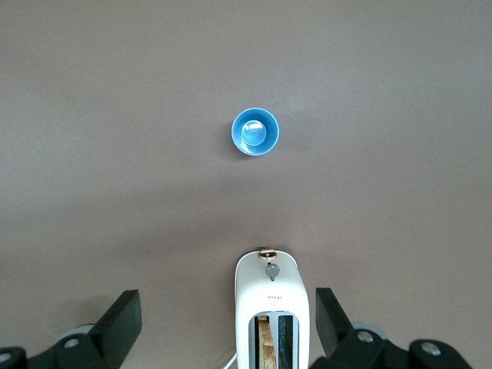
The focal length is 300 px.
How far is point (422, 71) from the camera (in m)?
0.60
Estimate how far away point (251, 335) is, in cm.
51.9
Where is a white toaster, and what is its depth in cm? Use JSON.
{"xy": [270, 291], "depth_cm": 51.0}
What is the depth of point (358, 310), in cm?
68.8
